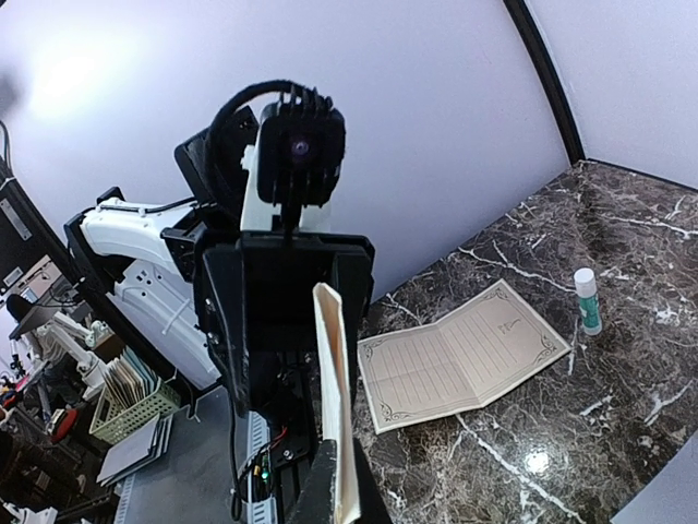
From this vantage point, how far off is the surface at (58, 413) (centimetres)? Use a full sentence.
By my estimate, the surface at (58, 413) is 203.1 cm from the camera.

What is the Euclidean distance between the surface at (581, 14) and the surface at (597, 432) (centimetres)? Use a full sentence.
As the crow flies, the surface at (581, 14) to the surface at (597, 432) is 63.4 cm.

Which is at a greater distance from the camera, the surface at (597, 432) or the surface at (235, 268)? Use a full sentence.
Comparing the surface at (597, 432) with the surface at (235, 268), the object at greater depth is the surface at (597, 432).

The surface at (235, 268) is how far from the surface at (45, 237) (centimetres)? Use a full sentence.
Measured in 3D, the distance from the surface at (45, 237) to the surface at (235, 268) is 64.7 cm.

